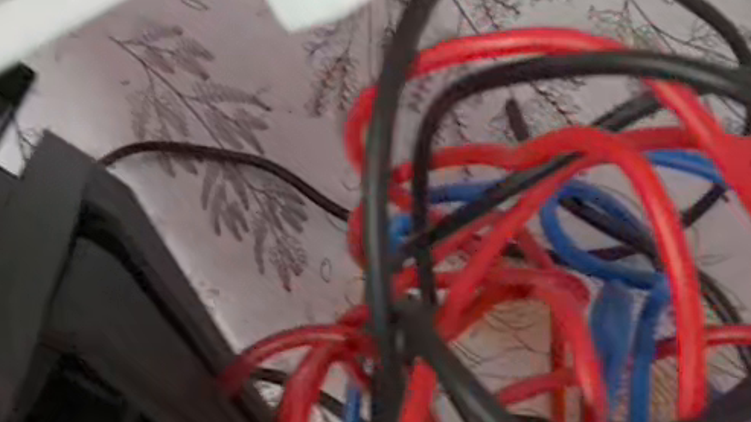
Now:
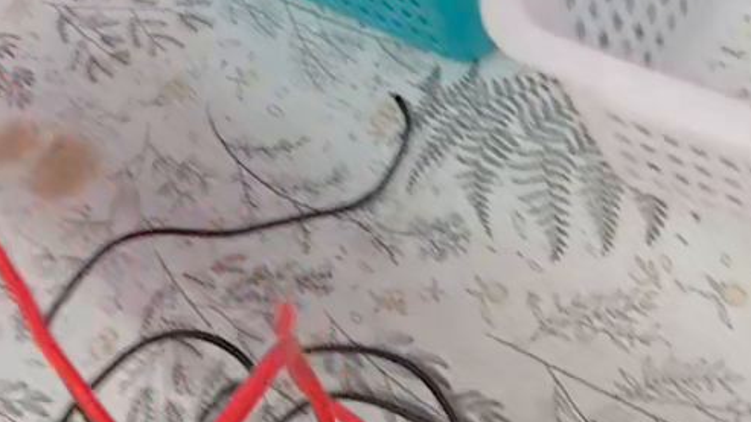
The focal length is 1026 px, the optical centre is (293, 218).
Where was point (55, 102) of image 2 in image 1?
out of view
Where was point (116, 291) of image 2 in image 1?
out of view
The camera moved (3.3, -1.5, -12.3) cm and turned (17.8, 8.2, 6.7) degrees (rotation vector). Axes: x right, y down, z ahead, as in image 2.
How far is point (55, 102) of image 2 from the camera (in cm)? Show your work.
Same point in image 1: out of view, so can't triangulate
Depth ≈ 54.7 cm
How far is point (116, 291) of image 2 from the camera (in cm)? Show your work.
Same point in image 1: out of view, so can't triangulate
Depth ≈ 46.4 cm
